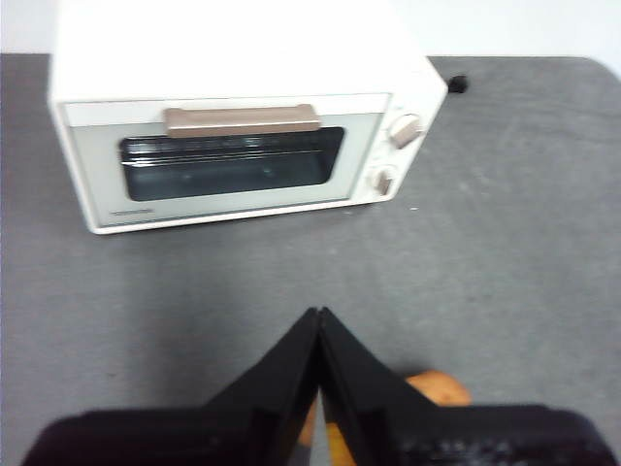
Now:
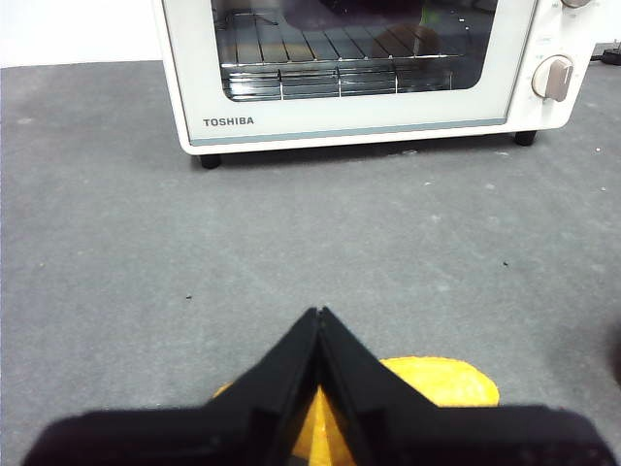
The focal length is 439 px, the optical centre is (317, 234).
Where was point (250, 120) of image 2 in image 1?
[150, 211]
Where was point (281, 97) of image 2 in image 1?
[176, 196]
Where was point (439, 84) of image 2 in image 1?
[298, 183]
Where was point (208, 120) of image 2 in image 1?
[114, 213]
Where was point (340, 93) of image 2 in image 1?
[222, 191]
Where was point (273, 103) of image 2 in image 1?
[169, 200]
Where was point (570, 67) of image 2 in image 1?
[390, 178]
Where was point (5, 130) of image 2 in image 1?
out of view
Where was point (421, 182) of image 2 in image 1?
[285, 247]
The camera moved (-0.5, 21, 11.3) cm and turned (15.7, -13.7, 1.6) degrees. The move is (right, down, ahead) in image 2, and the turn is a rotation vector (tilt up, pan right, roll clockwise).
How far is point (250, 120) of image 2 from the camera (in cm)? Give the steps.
Same point in image 1: (150, 211)
Lens distortion: small
With the camera's turn undone = (150, 211) rotated by (-15.7, 13.7, -1.6) degrees = (261, 334)
Disparity in y = 334 - 120 = 214 px
Pixels from centre = 334 - 234 = 100 px
Depth = (focal length · move down - pixels from centre · move ahead) / disparity = (439 · 21 - 100 · 11.3) / 214 = (9219 - 1130) / 214 = 8089 / 214 = 37.8 cm
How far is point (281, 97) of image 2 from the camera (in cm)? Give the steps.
Same point in image 1: (176, 196)
Lens distortion: small
With the camera's turn undone = (176, 196) rotated by (-15.7, 13.7, -1.6) degrees = (286, 319)
Disparity in y = 319 - 97 = 222 px
Pixels from centre = 319 - 234 = 85 px
Depth = (focal length · move down - pixels from centre · move ahead) / disparity = (439 · 21 - 85 · 11.3) / 222 = (9219 - 960.5) / 222 = 8258.5 / 222 = 37.2 cm
